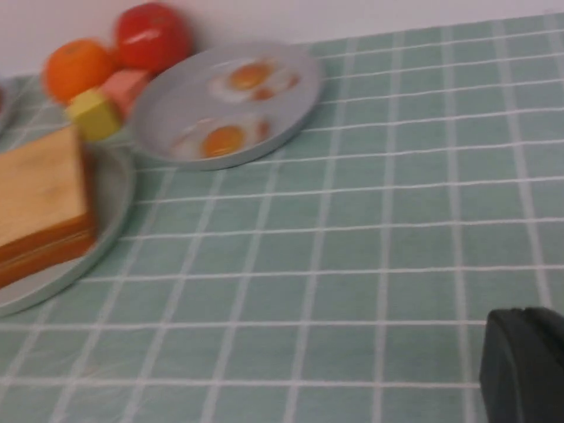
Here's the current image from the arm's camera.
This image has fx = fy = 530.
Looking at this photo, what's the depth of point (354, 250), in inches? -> About 14.5 in
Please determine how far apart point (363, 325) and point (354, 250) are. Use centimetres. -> About 6.1 cm
